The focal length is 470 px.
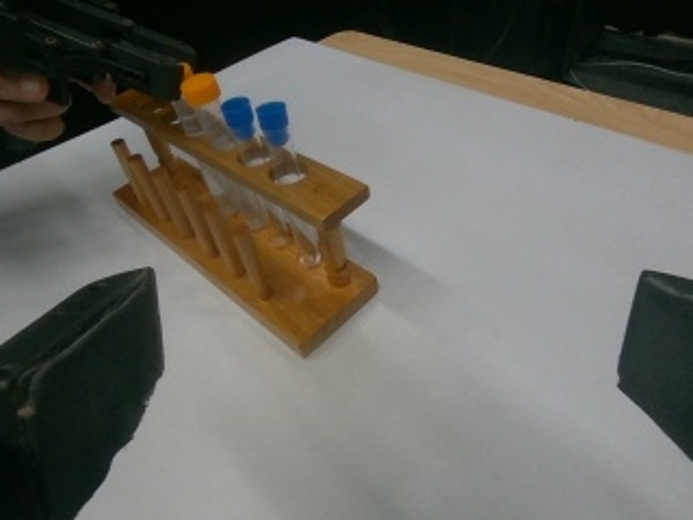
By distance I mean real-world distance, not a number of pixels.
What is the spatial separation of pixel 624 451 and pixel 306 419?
15.5 centimetres

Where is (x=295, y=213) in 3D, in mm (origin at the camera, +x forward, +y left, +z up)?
(248, 27, 24)

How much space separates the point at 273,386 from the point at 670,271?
253 millimetres

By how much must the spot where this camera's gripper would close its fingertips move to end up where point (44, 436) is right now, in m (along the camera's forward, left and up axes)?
(-0.057, 0.044, -0.015)

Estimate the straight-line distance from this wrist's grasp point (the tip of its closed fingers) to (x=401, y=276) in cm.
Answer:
20.5

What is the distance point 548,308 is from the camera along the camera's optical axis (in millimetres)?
285

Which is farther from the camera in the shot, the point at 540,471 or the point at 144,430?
the point at 144,430

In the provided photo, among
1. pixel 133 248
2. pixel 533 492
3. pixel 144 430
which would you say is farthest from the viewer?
pixel 133 248

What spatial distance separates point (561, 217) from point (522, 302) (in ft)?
0.288

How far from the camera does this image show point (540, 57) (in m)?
1.562

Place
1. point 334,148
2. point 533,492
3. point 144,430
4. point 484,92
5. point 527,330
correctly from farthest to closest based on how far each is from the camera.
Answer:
point 484,92
point 334,148
point 527,330
point 144,430
point 533,492

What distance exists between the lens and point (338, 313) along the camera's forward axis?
28.2 cm

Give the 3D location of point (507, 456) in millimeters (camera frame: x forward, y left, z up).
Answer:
(226, -78, -94)

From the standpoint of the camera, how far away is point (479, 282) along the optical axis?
304mm

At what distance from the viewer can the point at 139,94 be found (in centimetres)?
35.7

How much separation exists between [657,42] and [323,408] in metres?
2.231

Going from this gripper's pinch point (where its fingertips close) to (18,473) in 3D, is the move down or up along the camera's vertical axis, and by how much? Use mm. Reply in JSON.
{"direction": "down", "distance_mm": 19}

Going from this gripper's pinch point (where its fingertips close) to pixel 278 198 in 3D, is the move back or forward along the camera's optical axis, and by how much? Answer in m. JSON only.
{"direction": "forward", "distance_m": 0.140}

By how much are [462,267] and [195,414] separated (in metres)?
0.188

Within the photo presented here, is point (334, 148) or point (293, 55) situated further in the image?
point (293, 55)

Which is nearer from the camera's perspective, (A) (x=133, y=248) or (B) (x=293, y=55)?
(A) (x=133, y=248)

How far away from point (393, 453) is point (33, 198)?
0.400 metres

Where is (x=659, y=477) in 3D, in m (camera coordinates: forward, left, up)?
(0.213, -0.141, -0.098)

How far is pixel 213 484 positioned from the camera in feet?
0.756

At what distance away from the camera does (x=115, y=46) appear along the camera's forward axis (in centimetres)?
26.3

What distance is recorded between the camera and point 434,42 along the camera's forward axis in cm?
160.0

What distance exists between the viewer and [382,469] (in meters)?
0.228
